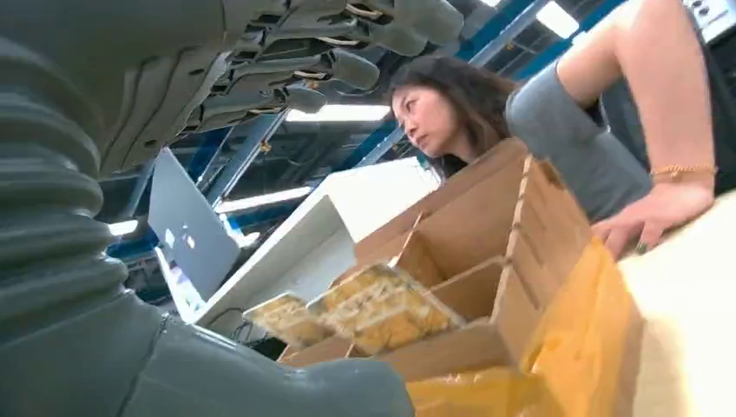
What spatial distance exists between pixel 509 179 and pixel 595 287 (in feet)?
0.244

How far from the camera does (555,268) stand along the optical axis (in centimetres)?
16.5

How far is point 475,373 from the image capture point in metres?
0.129

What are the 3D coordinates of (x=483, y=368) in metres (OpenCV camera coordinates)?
(0.036, 0.052, 0.126)

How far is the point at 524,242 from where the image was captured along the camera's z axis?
0.501ft

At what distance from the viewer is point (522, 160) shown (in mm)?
218

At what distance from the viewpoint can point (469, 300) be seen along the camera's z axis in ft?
0.508

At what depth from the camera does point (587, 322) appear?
0.164 m

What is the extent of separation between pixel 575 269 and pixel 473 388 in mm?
90

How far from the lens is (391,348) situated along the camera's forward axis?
15.8 centimetres

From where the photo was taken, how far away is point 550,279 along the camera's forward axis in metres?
0.157

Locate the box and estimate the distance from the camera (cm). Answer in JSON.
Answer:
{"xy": [521, 260], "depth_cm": 14.4}

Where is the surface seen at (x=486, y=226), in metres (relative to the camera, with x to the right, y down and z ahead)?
(0.071, 0.007, 0.242)

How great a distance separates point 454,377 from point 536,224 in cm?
7.9

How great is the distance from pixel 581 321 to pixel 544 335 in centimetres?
3.8
